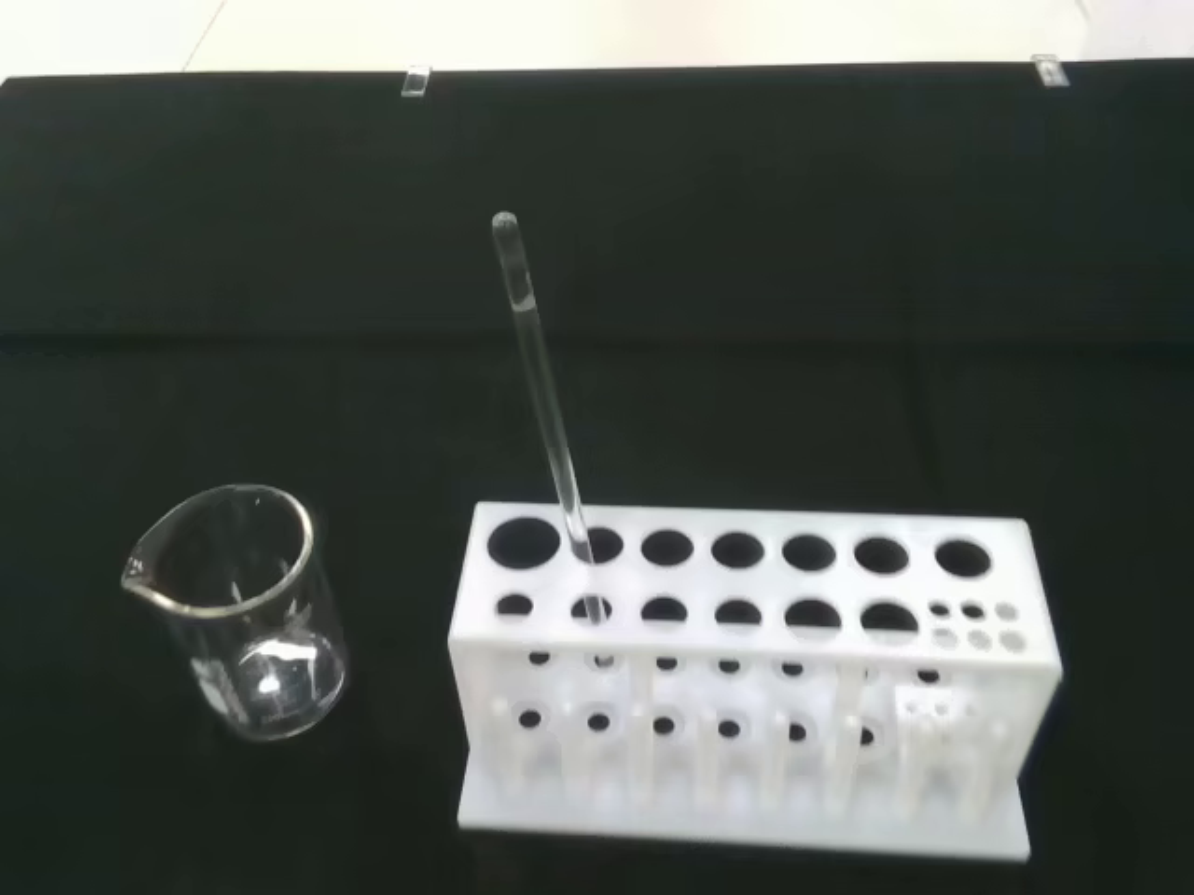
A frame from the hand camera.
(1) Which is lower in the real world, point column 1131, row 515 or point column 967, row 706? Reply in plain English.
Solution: Point column 1131, row 515 is lower.
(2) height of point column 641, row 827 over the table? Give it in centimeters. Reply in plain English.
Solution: Its height is 0cm.
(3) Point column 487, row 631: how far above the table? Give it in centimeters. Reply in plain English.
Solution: Its height is 9cm.
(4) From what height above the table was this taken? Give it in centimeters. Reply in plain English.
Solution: It's 45cm up.
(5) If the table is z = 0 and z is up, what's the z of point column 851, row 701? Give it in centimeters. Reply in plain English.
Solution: Its height is 6cm.
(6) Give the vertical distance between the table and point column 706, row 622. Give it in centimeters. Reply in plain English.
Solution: It's 9cm up.
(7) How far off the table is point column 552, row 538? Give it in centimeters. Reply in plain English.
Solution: It's 8cm up.
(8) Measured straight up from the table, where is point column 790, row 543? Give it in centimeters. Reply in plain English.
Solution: It's 8cm up.
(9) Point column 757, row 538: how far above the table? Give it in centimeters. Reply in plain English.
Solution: Its height is 9cm.
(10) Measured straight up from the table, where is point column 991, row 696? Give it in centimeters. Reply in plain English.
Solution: It's 7cm up.
